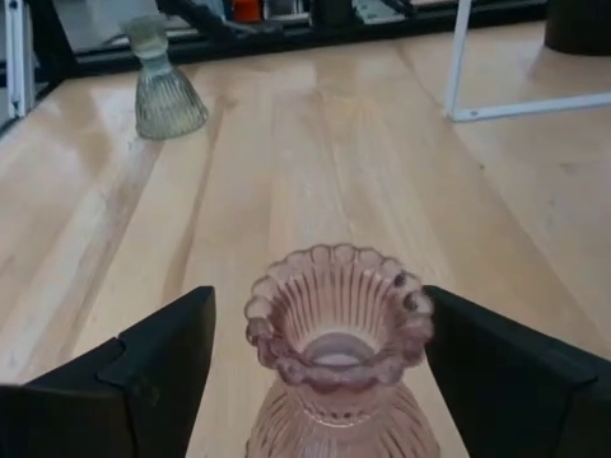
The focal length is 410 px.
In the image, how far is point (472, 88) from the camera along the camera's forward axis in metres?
0.380

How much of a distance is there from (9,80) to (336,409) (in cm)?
53.2

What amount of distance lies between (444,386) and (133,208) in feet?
0.794

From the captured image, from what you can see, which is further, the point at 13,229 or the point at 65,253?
the point at 13,229

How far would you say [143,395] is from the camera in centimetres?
6.2

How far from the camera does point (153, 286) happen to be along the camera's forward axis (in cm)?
21.7

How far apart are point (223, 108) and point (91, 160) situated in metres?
0.133

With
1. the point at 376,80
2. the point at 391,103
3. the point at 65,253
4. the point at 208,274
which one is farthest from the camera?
the point at 376,80

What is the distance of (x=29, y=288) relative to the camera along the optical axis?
22.3 cm

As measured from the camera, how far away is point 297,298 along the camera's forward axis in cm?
9.7

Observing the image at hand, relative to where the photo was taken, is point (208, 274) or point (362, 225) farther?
point (362, 225)

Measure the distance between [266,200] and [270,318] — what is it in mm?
188

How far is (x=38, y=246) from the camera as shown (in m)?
0.252

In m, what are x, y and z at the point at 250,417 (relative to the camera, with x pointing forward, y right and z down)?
(0.159, -0.022, 0.074)

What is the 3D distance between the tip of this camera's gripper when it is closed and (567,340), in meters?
0.130

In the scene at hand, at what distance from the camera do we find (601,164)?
0.275 meters

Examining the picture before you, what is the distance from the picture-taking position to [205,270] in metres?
0.224

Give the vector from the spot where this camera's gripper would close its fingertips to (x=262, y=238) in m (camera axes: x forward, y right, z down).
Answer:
(0.133, -0.028, -0.014)

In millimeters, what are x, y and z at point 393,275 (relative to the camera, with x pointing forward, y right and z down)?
(93, 19, 10)

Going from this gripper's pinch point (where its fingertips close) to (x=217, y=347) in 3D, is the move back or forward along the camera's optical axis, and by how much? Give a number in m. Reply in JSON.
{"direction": "forward", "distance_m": 0.075}

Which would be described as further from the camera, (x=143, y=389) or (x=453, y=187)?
(x=453, y=187)

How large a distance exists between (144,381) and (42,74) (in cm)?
57.2

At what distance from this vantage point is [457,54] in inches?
12.29

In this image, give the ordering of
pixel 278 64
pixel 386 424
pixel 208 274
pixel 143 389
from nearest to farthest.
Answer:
pixel 143 389, pixel 386 424, pixel 208 274, pixel 278 64

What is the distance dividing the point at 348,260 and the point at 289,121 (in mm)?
285

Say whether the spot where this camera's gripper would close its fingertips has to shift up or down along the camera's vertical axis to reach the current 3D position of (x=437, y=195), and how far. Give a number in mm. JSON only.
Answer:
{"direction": "up", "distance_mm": 40}

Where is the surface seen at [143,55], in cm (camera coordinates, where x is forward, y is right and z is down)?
(33.4, -13.6, -14.5)
